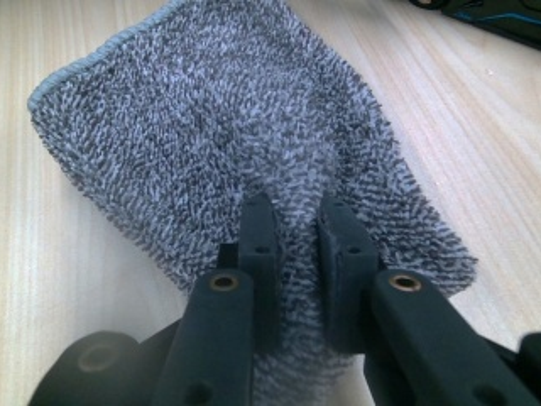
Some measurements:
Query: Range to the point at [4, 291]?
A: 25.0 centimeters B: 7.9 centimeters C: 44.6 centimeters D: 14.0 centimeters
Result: D
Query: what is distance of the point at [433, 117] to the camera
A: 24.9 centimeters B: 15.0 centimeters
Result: B
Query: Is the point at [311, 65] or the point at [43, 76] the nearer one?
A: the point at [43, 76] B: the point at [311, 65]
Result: B
